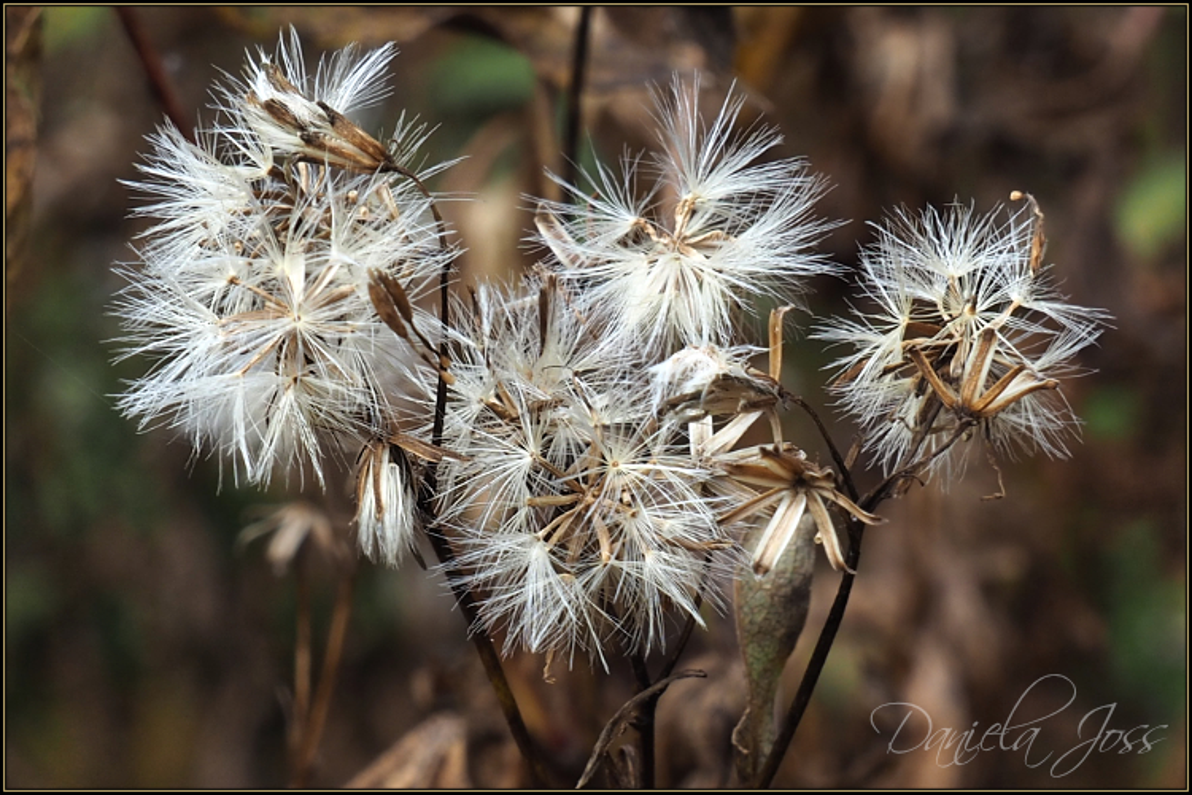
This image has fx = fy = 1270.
In this picture, how far from the camera is the slender twig at 445,547, in millimeters?
93
Camera distance of the dried leaf at 768,639, in millimeters?
94
Give an estimate of the distance between the dried leaf at 768,639 and the slender twig at 445,547. In millimeters, please.
25
Along the viewing direction, how far away is the surface at 380,226, in millimeters?
93
